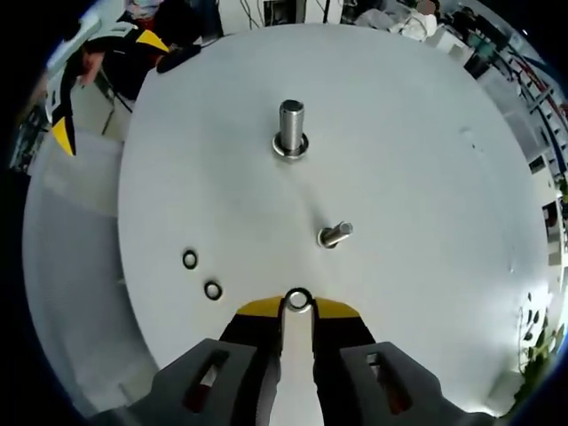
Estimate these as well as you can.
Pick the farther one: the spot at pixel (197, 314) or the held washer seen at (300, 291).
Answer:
The farther one is the spot at pixel (197, 314).
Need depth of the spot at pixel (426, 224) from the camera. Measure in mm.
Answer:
Looks like 170 mm.
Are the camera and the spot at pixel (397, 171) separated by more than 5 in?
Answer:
yes
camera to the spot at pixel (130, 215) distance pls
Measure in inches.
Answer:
It's 6.8 in away.
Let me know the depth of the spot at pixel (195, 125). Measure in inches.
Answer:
Looks like 7.9 in.
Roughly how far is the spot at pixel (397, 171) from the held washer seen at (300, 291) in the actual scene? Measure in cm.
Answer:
About 16.6 cm, straight-line.
